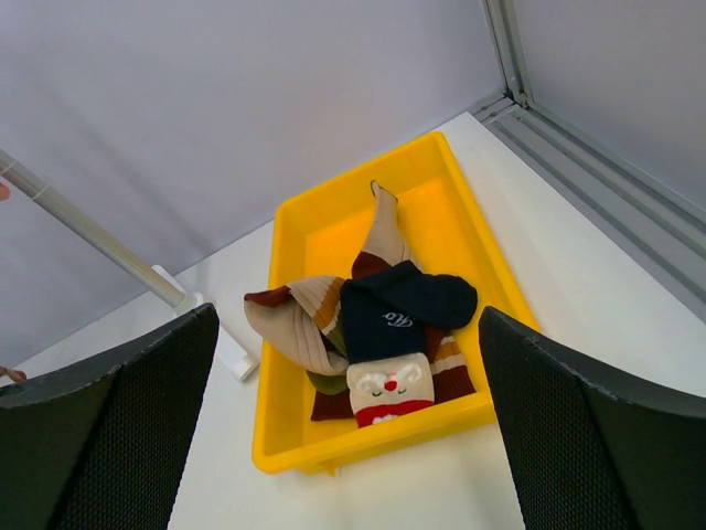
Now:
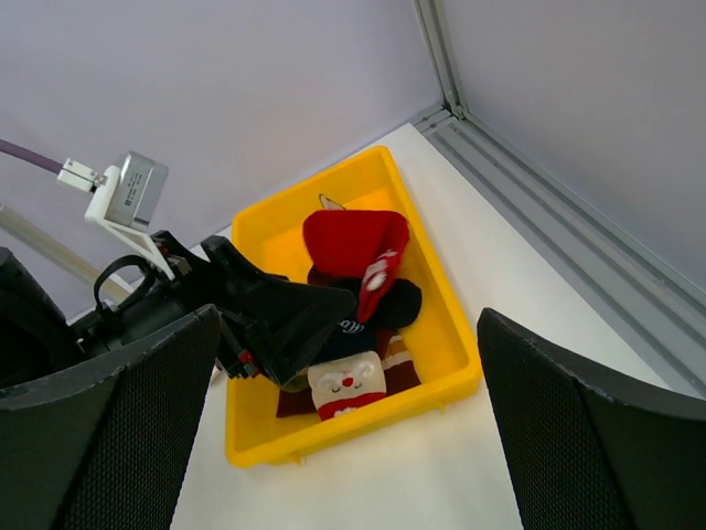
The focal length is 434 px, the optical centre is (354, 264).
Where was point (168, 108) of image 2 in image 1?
[216, 94]
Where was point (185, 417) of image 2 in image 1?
on the gripper
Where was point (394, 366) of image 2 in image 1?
[444, 370]
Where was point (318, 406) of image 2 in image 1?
[355, 411]
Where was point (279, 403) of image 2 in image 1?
[315, 405]
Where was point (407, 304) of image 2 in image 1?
[461, 303]
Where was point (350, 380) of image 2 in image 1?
[393, 384]
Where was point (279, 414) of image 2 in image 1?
[314, 417]
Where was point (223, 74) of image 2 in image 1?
[272, 58]
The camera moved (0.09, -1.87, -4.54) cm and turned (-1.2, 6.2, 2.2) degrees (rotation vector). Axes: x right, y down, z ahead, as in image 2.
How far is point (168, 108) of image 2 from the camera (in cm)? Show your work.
In image 1: (216, 94)
Lens distortion: small
With the camera's turn undone = (216, 94) rotated by (1.2, -6.2, -2.2) degrees = (154, 82)
Shift in y = 82 - 108 = -26 px
Pixels from centre = 82 - 264 = -182 px
Depth = (focal length * move down - pixels from centre * move ahead) / shift = (434 * (-1.87) - (-182) * (-4.54)) / (-26) = (-811.58 - 826.28) / (-26) = -1637.86 / (-26) = 63.0 cm
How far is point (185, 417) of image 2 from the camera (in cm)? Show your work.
In image 1: it moves with the camera, so can't triangulate
Depth by eye ~ 12.1 cm
